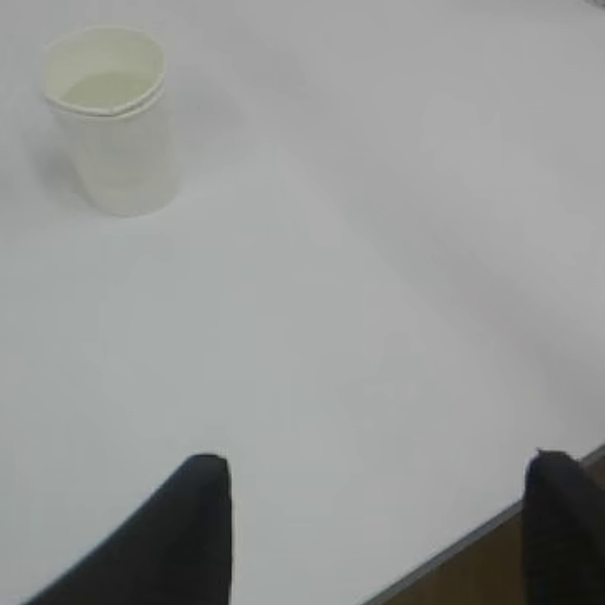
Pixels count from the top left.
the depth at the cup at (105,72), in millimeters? 463 mm
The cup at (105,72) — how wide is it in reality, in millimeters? 54 mm
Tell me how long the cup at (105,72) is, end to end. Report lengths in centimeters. 10.4 cm
